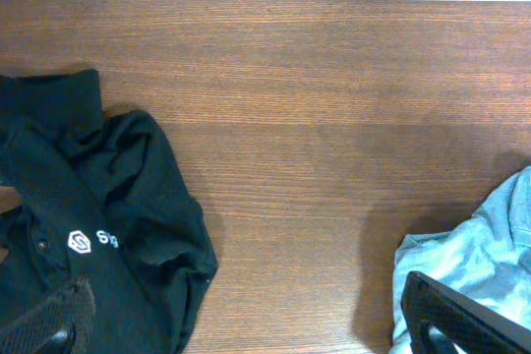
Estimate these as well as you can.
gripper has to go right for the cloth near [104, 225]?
no
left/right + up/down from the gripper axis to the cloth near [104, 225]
13.1 cm left, 9.3 cm down
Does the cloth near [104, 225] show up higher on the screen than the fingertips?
yes
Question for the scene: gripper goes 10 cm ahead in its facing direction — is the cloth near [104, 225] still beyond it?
yes
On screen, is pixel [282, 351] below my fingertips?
yes
